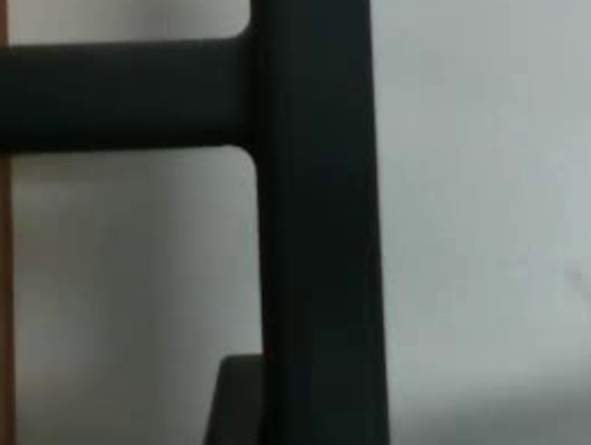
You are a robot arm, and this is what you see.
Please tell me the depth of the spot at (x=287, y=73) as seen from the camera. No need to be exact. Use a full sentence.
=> The distance from the camera to the spot at (x=287, y=73) comes out to 14 centimeters.
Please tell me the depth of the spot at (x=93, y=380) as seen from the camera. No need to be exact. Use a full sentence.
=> The distance from the camera to the spot at (x=93, y=380) comes out to 22 centimeters.
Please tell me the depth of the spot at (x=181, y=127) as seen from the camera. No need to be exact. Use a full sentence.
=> The distance from the camera to the spot at (x=181, y=127) comes out to 15 centimeters.
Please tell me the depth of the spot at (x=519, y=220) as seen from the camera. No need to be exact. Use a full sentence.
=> The distance from the camera to the spot at (x=519, y=220) comes out to 22 centimeters.
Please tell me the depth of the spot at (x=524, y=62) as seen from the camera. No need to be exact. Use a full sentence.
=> The distance from the camera to the spot at (x=524, y=62) comes out to 22 centimeters.
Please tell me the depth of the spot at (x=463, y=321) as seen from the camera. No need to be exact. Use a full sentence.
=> The distance from the camera to the spot at (x=463, y=321) comes out to 22 centimeters.
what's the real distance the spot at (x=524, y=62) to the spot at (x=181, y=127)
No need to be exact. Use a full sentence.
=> distance from the spot at (x=524, y=62) to the spot at (x=181, y=127) is roughly 8 centimeters
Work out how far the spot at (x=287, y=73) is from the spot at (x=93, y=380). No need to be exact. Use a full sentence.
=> Between the spot at (x=287, y=73) and the spot at (x=93, y=380), the distance is 9 centimeters.
